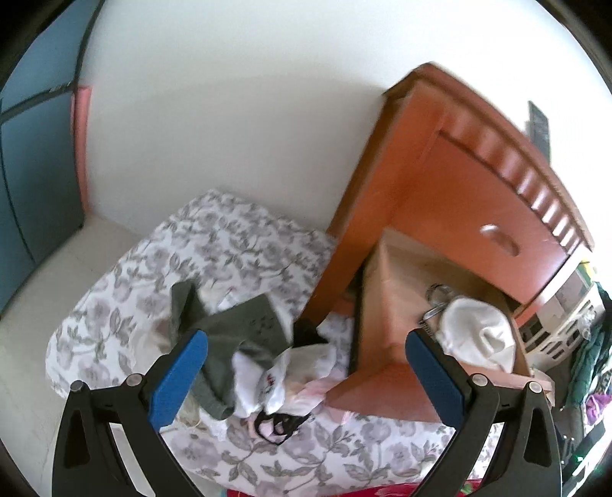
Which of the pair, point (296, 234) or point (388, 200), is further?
point (296, 234)

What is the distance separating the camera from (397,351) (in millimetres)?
164

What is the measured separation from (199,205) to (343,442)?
27.65 inches

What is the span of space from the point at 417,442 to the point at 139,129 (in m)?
1.305

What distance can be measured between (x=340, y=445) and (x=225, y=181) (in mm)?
798

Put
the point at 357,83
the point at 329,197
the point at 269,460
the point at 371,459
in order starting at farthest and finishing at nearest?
the point at 329,197 → the point at 357,83 → the point at 371,459 → the point at 269,460

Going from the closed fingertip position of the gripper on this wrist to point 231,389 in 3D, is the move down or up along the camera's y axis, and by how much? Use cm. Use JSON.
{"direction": "down", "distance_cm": 9.4}

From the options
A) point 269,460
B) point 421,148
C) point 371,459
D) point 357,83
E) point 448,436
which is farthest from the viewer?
point 357,83

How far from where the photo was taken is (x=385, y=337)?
0.686ft

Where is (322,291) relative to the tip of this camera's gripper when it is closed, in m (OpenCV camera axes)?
(0.030, 0.014, 0.266)

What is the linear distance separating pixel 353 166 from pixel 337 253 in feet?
1.279

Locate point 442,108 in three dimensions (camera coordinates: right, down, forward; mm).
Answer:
(155, -174, 189)

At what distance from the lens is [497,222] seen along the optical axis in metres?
0.254

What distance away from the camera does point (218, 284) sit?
1.568ft

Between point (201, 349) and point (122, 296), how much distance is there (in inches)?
16.41

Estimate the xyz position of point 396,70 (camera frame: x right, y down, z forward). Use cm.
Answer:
(23.6, -49.8, 42.3)

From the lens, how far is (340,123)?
21.76 inches

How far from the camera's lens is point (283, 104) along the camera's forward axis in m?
0.548

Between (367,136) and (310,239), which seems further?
(310,239)

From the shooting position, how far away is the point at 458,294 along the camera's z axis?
0.427 m

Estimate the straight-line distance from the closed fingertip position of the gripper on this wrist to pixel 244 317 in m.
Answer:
0.159

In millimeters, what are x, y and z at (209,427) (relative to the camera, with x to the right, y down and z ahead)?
(-128, 220, 236)

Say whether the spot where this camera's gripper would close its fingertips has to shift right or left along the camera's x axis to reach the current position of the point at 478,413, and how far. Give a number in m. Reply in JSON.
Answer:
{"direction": "right", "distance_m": 0.054}

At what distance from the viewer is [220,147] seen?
661 millimetres

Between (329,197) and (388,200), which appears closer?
(388,200)

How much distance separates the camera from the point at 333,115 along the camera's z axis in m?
0.543

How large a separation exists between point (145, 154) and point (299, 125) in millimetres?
648
